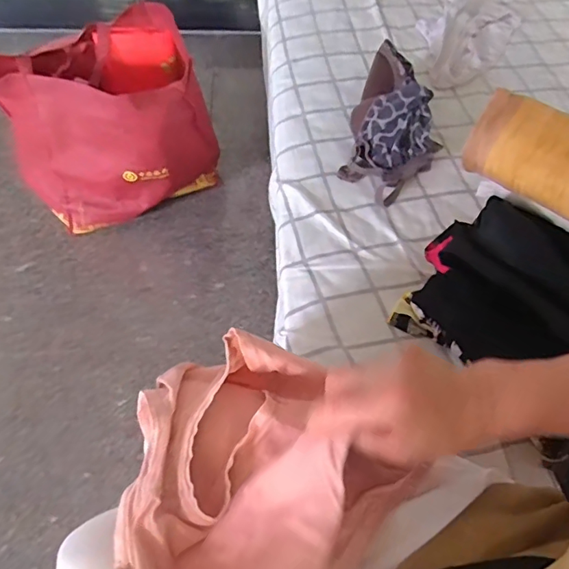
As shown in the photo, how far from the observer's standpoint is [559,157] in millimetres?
455

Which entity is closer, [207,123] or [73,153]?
[73,153]

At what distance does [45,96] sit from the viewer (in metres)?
1.002

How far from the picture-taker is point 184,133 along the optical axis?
115.7cm

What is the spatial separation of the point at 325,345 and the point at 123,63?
0.921 metres

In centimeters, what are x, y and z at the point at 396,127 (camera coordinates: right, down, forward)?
(15.7, -21.6, 68.0)

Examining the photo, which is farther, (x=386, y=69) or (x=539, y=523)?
(x=386, y=69)

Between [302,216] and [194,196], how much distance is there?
663 millimetres

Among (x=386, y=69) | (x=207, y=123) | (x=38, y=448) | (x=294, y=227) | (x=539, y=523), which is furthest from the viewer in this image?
(x=207, y=123)

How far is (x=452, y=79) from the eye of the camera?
80.1 cm

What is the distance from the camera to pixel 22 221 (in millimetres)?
1244

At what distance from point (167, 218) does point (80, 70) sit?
35.8 centimetres

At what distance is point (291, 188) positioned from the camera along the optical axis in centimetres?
69.5

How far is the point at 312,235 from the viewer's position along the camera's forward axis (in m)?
0.644

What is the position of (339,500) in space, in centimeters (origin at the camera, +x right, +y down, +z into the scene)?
(3.6, 14.0, 30.5)

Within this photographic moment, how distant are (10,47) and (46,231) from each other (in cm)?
111.9

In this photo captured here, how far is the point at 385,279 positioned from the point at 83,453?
25.42 inches

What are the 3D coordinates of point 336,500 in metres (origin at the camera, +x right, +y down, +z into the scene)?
(0.034, 0.140, 0.306)

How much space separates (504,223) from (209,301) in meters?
0.708

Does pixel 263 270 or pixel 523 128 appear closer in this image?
pixel 523 128

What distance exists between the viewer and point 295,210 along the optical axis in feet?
2.211

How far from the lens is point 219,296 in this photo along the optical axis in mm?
1075

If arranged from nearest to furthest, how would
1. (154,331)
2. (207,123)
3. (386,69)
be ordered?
(386,69) < (154,331) < (207,123)
